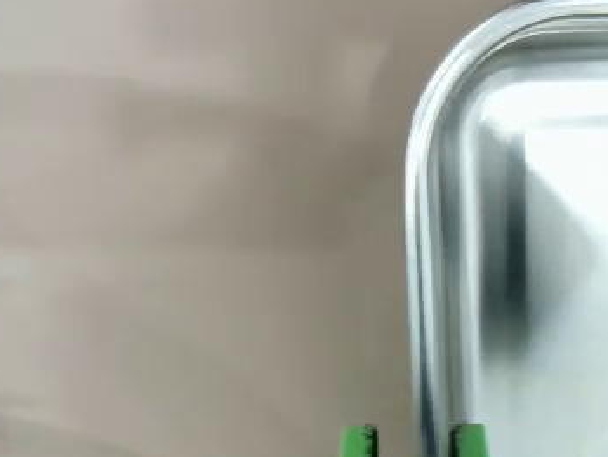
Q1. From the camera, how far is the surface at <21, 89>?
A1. 164 millimetres

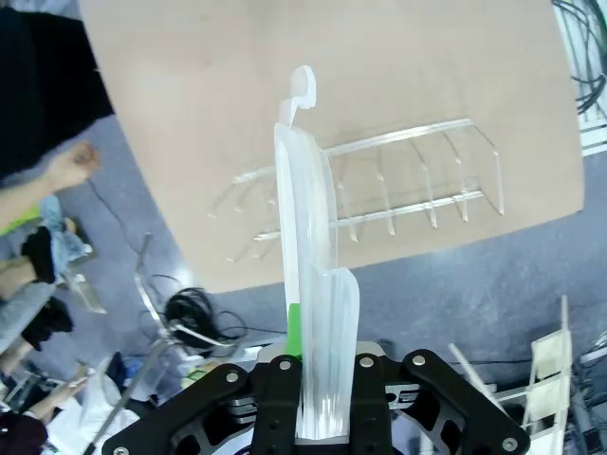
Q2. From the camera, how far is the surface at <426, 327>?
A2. 1597 millimetres

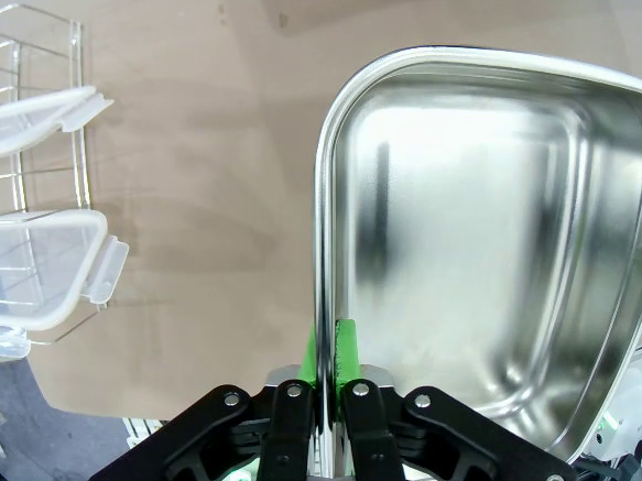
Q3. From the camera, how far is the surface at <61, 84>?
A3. 325 millimetres

